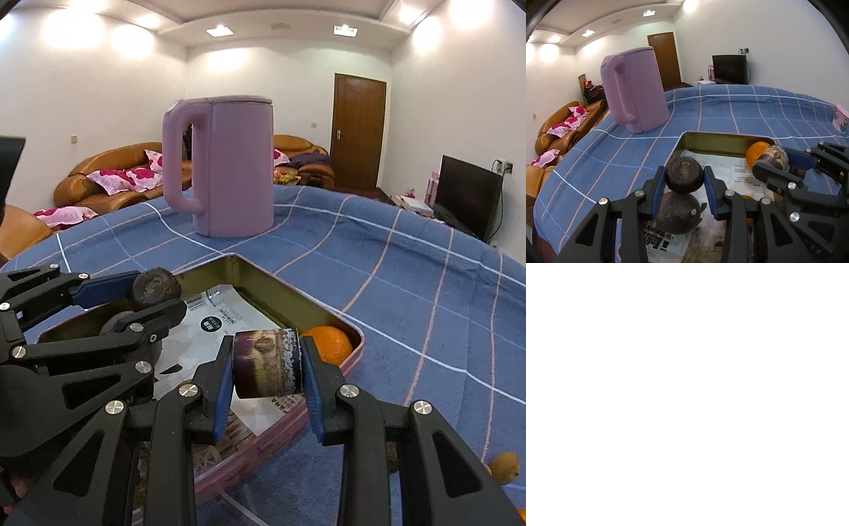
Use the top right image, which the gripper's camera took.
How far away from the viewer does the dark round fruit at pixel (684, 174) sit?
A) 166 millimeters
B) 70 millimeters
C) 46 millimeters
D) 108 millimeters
D)
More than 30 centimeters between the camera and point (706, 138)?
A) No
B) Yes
A)
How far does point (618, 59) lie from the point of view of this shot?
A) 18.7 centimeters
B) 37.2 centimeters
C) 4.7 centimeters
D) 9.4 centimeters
A)
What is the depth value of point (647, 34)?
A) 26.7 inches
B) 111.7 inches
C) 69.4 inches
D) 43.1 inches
B)
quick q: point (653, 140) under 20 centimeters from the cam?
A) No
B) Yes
A)
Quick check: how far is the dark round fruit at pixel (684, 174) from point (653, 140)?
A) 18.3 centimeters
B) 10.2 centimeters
A)
